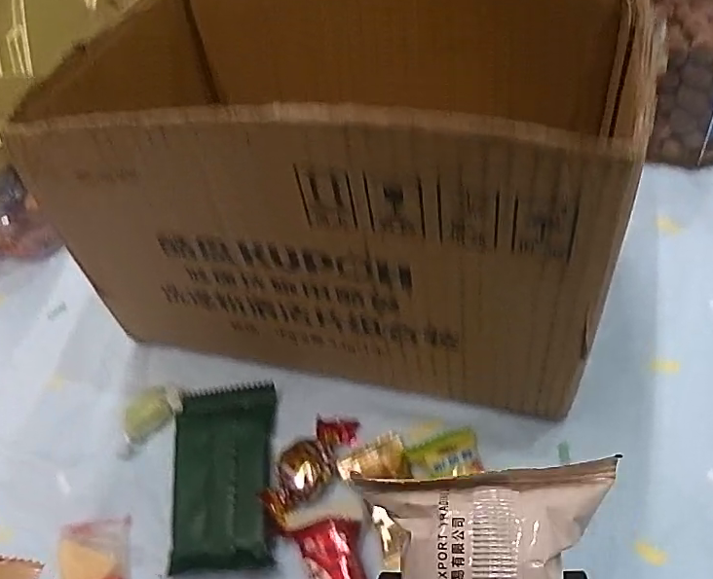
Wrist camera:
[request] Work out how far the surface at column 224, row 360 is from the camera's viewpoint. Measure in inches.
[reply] 11.7
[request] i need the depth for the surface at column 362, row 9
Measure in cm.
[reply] 27.6
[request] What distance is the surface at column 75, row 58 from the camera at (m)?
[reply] 0.237
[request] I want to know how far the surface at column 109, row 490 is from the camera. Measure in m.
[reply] 0.265
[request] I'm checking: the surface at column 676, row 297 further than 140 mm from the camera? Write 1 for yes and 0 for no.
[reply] 1
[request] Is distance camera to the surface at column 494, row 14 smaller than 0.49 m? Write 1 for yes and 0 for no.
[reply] 1
